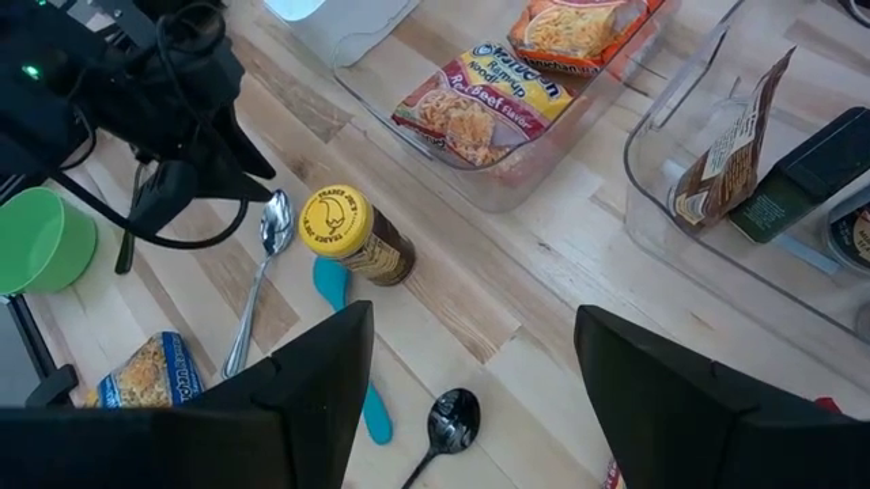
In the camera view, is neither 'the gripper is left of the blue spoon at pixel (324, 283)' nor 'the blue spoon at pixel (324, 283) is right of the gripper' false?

no

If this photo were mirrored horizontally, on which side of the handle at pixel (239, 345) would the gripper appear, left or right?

left

